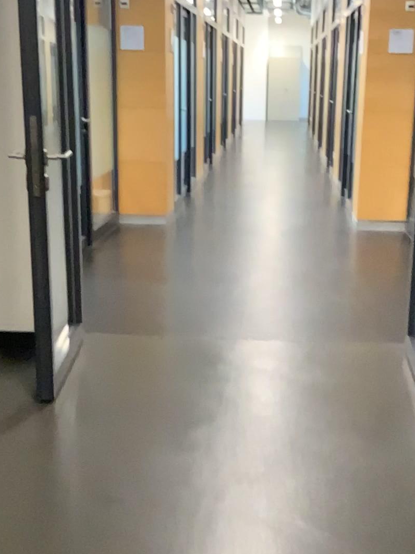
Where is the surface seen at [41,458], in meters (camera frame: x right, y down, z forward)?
(-0.61, 0.67, 3.12)

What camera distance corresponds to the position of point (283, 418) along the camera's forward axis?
137 inches

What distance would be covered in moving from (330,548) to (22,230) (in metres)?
2.31

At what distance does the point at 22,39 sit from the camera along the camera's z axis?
12.9ft

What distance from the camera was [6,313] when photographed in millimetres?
4278

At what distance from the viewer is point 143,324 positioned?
183 inches

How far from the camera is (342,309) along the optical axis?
493 centimetres

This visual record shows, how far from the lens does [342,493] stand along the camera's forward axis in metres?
2.86

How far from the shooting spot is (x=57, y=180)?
13.6ft

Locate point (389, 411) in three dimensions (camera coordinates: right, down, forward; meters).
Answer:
(0.78, 0.57, 3.57)

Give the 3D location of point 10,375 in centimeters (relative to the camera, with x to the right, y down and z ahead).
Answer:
(-92, 46, 395)

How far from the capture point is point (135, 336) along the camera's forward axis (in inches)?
176

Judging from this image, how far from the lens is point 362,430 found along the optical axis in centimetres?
337
